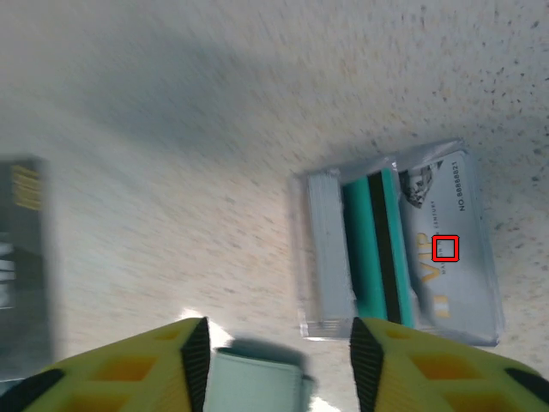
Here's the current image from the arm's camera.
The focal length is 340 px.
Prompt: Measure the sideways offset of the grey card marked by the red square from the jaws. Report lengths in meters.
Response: Right by 0.084 m

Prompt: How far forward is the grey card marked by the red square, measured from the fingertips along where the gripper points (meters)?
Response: 0.075 m

